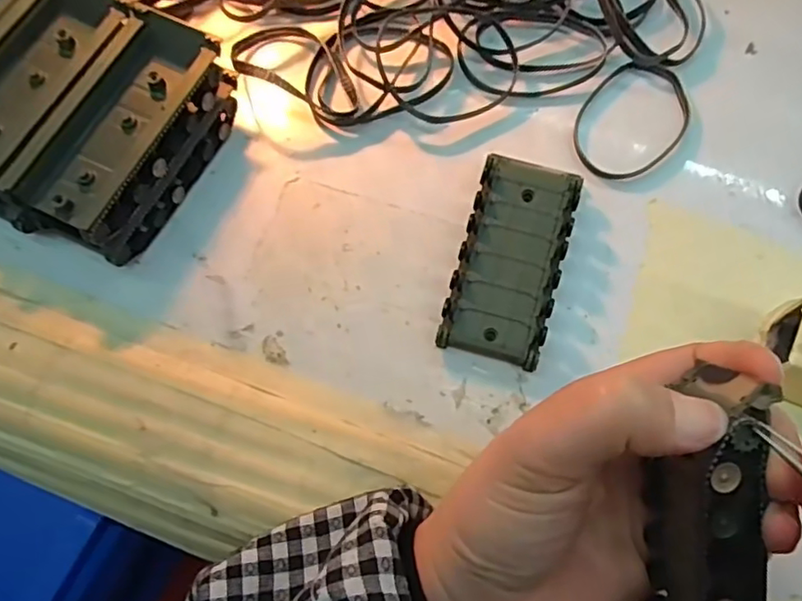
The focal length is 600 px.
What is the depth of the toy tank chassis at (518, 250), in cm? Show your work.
Opposite edges: (534, 164), (485, 356)
Real size ~ 8.5 cm
Apparent size = sqrt((534 - 485)**2 + (356 - 164)**2) = 198 px
Depth = focal length * real size / apparent size = 600 * 8.5 / 198 = 25.8 cm
